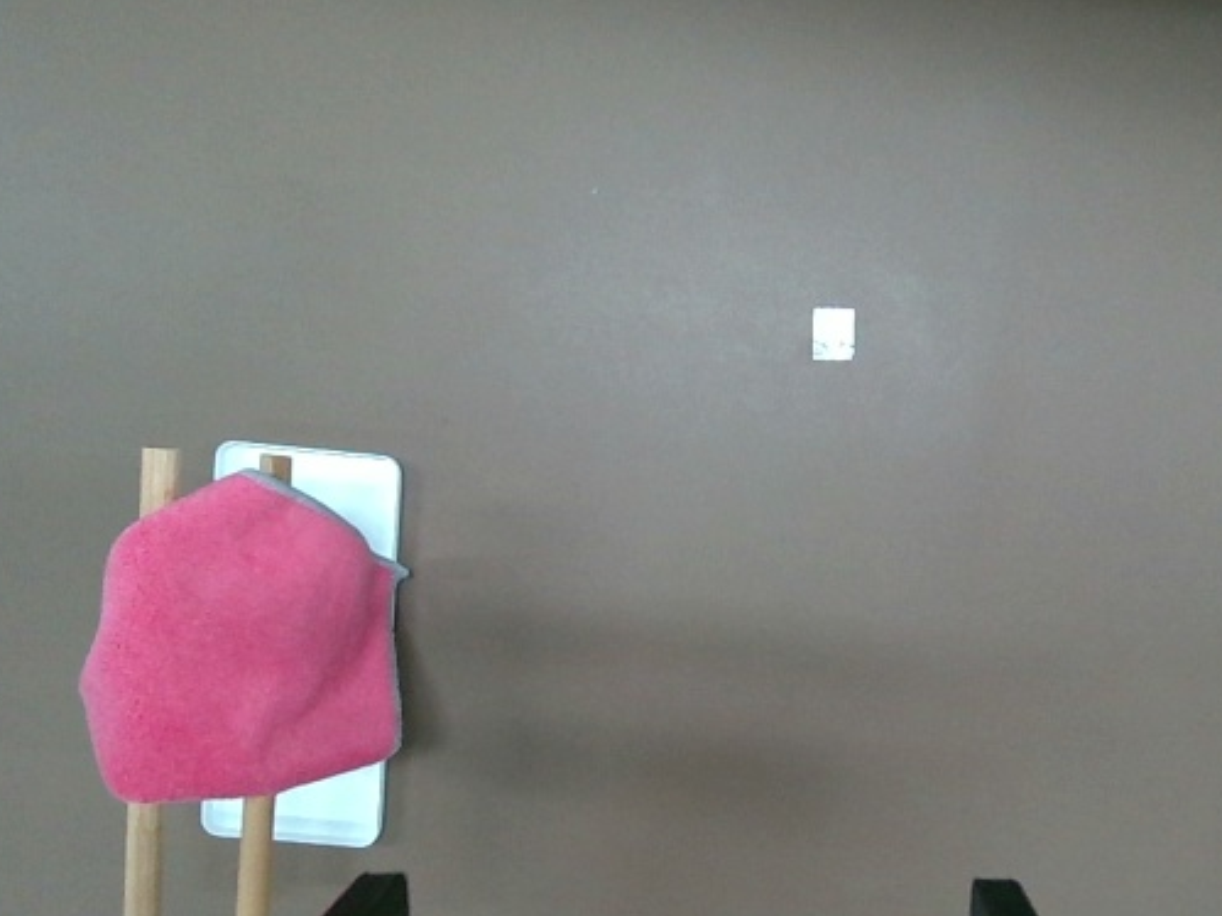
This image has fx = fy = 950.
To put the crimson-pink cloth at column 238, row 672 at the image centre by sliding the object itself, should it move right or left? Right
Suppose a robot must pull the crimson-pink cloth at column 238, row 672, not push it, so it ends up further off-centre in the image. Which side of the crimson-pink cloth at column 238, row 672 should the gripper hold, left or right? Left
